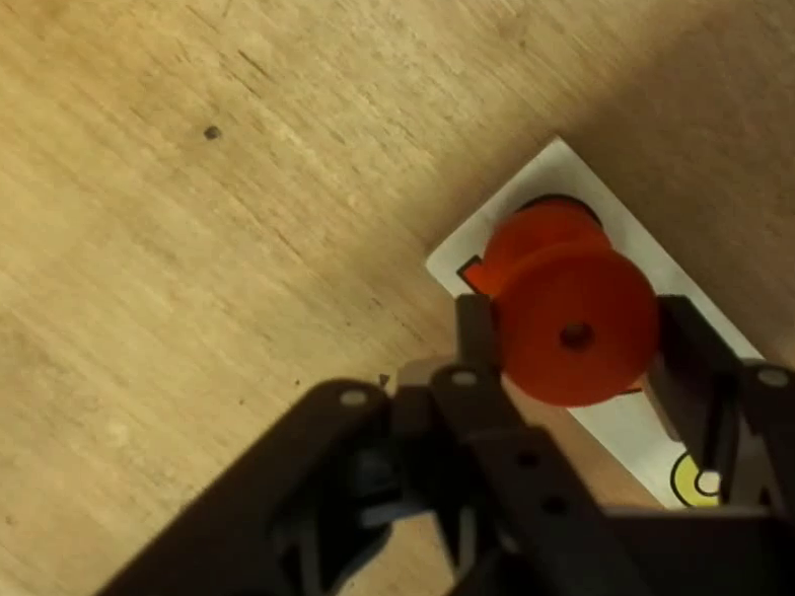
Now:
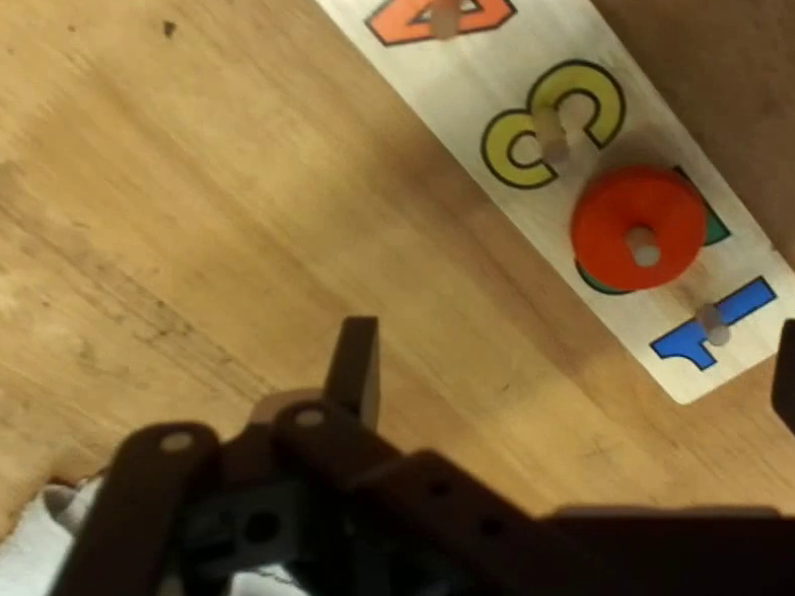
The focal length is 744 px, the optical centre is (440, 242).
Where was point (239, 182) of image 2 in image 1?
hidden
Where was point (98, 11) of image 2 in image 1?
[325, 369]
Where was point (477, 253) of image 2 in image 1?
hidden
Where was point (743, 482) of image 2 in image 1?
out of view
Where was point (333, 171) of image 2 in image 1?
hidden
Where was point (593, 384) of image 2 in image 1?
out of view
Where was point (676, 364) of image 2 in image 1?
out of view
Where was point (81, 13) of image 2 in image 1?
[310, 371]
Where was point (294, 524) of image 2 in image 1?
on the gripper
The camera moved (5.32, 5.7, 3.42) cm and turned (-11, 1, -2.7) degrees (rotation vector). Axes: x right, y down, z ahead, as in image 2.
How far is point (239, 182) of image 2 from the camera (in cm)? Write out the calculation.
In image 1: hidden, so can't triangulate
Depth ≈ 22.9 cm
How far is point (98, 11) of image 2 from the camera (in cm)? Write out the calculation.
In image 1: (325, 369)
Lens distortion: small
Corrected for the turn = (325, 369) rotated by (11, -1, 2.7) degrees = (311, 219)
Shift in x = 311 - 98 = 213 px
Pixels from centre = 311 - 440 = -129 px
Depth = (focal length * move right - pixels from centre * move ahead) / shift = (744 * 5.32 - (-129) * 3.42) / 213 = (3958.08 - (-441.18)) / 213 = 4399.26 / 213 = 20.7 cm
